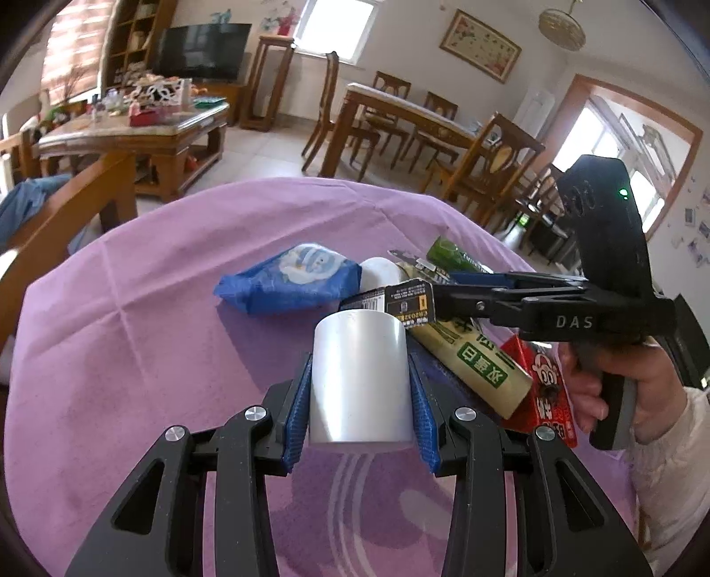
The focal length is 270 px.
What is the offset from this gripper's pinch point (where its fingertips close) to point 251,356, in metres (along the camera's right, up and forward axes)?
(-0.055, 0.004, 0.003)

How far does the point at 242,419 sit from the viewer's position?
0.224ft

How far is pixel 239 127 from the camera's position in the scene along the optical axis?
2.227 metres

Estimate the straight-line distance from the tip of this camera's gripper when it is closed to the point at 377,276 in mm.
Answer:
61

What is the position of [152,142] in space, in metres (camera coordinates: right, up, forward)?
(-1.017, 0.765, 0.911)

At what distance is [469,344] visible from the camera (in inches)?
5.90

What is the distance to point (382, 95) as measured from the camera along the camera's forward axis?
1434mm

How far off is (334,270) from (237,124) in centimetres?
300.3

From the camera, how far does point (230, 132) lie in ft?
6.811

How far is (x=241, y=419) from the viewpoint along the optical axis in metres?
0.068

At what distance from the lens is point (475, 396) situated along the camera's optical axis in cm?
15.4

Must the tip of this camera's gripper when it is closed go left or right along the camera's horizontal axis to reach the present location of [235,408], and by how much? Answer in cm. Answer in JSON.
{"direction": "left", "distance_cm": 5.7}

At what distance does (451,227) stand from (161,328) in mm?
313

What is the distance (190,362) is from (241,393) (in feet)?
0.104

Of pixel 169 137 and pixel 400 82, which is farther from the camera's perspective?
pixel 400 82

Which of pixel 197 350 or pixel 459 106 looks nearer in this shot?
pixel 197 350

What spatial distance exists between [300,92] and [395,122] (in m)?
1.123

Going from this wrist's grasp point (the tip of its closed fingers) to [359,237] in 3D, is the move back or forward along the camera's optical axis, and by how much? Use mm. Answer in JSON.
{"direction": "forward", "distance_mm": 106}

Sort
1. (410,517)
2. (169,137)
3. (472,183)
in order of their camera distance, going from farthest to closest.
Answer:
(472,183), (169,137), (410,517)

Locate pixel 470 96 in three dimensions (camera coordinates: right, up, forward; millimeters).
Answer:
(1318, 2336, 2379)

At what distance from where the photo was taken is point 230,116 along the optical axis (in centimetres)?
214.0

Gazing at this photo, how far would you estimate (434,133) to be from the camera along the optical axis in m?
1.511

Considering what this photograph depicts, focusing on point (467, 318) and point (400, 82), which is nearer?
point (467, 318)

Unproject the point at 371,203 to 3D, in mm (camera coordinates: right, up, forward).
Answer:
(15, 101, 285)

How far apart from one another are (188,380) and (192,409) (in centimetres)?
1.6

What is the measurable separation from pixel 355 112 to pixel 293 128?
1.489 m

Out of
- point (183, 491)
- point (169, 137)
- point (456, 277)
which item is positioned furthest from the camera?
point (169, 137)
